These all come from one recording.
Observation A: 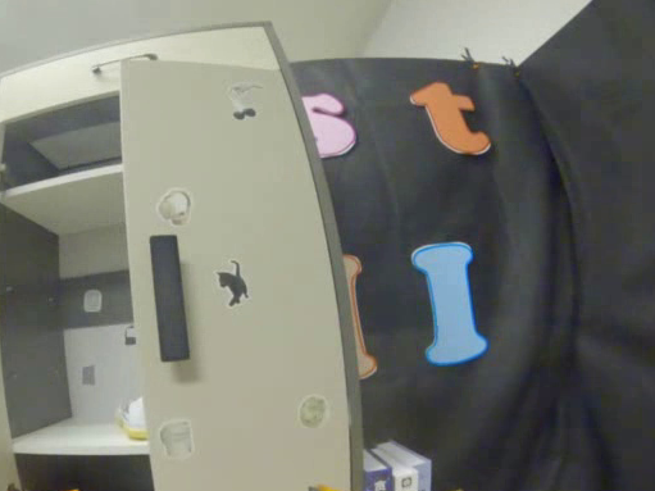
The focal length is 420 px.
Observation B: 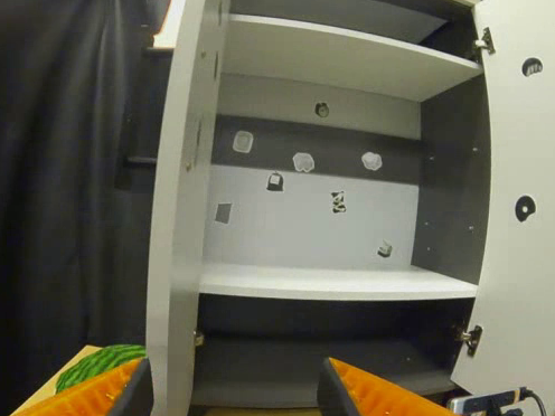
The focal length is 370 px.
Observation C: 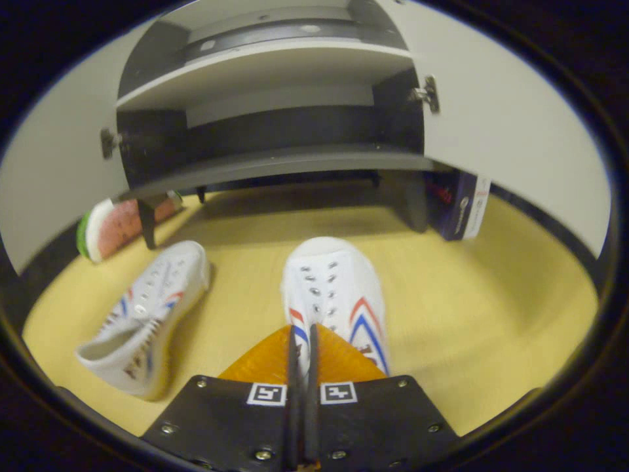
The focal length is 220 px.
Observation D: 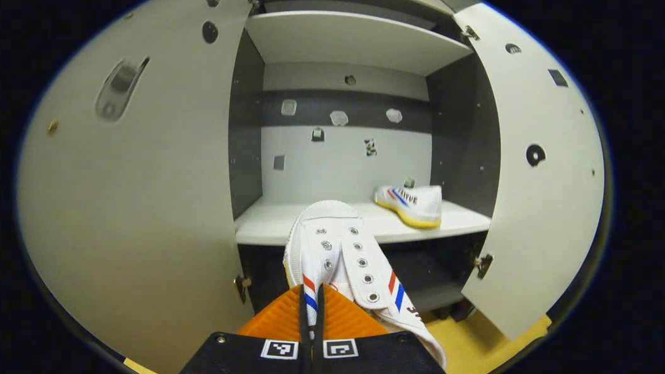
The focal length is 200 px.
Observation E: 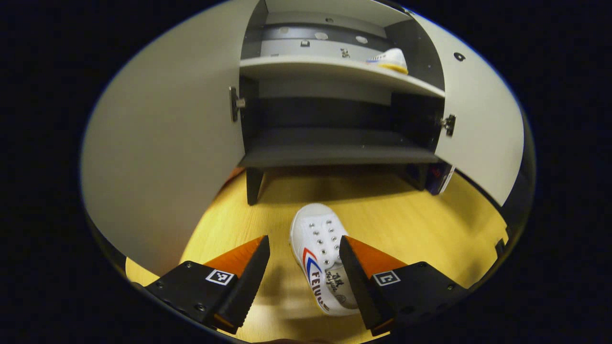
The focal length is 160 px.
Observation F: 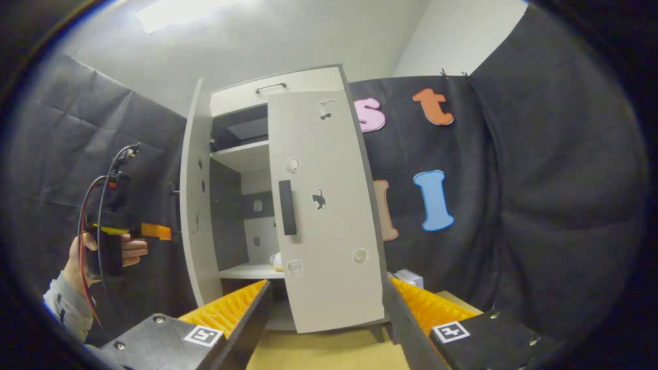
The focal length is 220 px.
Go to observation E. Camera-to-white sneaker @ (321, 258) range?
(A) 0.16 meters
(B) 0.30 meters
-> (A)
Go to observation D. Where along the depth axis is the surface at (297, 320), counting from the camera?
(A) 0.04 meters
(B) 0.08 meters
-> (B)
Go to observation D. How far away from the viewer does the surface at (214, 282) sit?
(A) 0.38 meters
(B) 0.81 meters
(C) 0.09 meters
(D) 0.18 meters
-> (D)
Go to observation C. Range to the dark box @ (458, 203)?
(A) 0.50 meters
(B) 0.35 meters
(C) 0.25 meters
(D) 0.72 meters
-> (C)
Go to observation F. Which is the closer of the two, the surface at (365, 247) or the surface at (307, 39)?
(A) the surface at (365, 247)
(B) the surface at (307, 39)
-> (A)
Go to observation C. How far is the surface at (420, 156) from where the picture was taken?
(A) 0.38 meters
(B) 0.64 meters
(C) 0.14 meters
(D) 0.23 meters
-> (D)
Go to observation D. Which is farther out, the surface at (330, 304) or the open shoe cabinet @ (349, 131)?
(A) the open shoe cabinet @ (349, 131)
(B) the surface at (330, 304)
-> (A)
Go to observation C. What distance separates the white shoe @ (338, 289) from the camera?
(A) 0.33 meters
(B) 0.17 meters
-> (B)
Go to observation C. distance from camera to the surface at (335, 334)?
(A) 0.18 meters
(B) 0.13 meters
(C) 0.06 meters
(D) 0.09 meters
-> (B)
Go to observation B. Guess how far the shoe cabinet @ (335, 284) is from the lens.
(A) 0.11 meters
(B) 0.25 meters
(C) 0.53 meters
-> (C)
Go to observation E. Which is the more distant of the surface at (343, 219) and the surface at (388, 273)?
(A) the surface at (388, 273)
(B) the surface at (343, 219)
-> (B)
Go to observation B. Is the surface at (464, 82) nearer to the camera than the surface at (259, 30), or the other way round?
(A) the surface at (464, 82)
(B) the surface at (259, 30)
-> (B)
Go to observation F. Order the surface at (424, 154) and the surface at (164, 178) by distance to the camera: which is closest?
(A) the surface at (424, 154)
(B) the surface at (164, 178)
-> (B)
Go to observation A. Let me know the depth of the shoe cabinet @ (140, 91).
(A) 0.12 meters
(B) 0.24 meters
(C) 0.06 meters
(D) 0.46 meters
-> (D)
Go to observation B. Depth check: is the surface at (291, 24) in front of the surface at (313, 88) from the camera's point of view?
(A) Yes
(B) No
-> (A)
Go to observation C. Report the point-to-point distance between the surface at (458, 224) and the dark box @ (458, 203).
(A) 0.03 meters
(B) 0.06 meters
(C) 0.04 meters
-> (C)
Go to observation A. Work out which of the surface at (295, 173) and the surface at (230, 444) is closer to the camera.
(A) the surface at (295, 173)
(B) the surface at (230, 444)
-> (B)
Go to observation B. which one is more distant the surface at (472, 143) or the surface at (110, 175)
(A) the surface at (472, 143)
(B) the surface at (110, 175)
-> (B)
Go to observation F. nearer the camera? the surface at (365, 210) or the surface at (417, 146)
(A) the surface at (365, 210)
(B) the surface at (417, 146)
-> (A)
